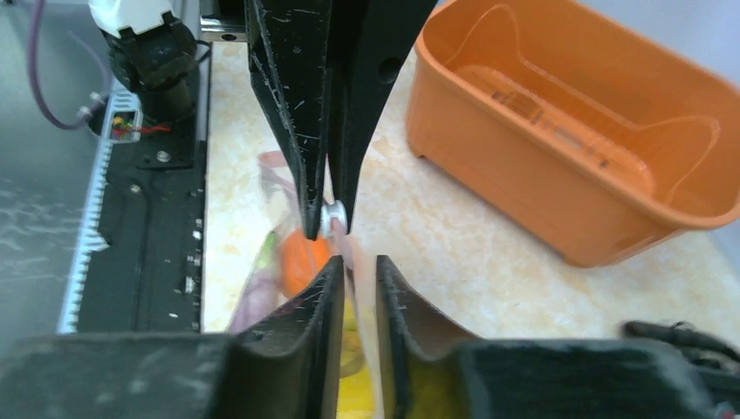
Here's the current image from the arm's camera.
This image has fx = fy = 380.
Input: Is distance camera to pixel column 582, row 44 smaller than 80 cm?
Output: Yep
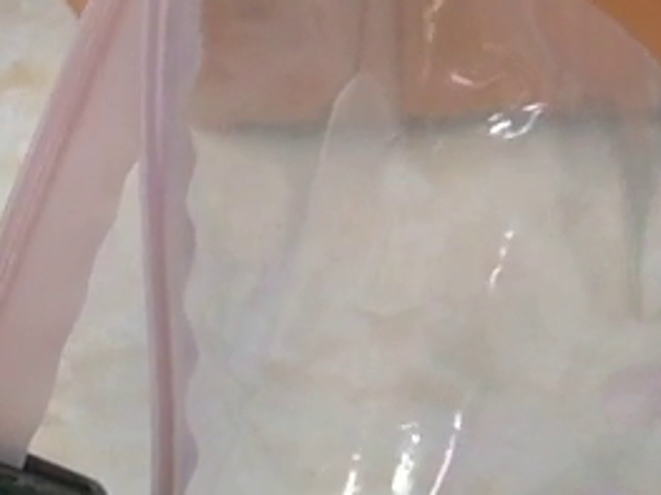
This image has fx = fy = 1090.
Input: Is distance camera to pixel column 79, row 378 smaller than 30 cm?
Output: Nope
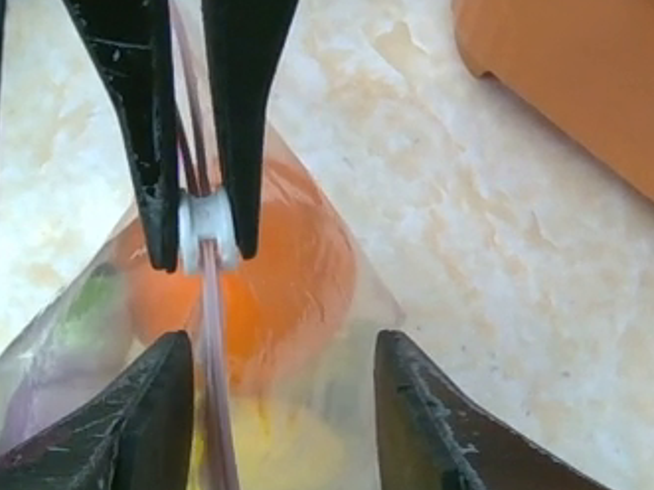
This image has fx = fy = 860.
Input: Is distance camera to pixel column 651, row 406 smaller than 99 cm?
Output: Yep
